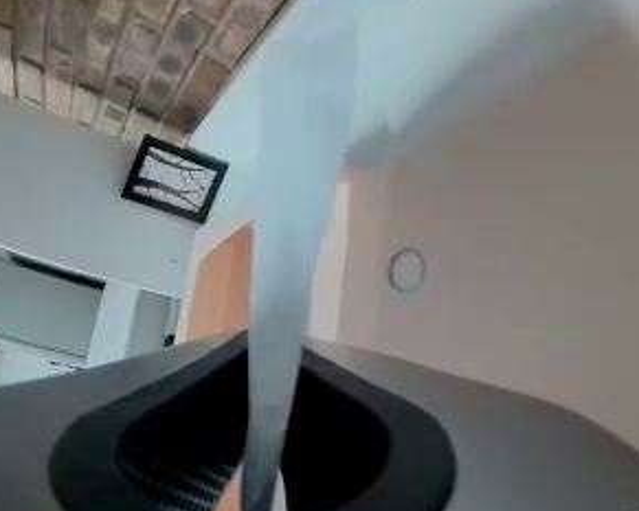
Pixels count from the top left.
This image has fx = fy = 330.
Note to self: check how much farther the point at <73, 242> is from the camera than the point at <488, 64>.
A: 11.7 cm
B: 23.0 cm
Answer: B
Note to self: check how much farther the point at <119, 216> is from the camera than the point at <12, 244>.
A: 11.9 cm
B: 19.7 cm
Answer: A
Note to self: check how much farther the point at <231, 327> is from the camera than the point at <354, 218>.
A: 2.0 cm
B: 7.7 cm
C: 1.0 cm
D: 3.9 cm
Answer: B
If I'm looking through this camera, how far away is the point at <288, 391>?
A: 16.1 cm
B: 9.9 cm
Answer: B
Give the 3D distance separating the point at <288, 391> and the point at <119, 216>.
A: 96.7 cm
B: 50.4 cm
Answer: B
